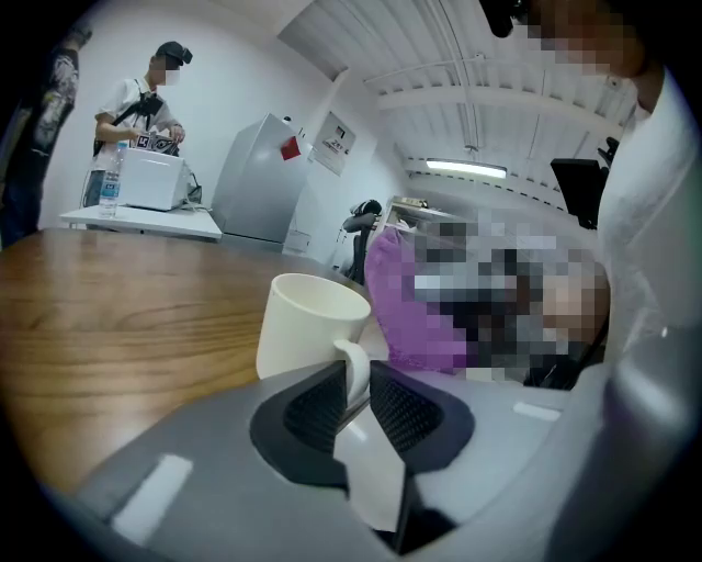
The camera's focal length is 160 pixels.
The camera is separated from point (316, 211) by 189.9cm.
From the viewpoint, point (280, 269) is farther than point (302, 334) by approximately 36.0cm.
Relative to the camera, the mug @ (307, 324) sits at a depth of 10.1cm.
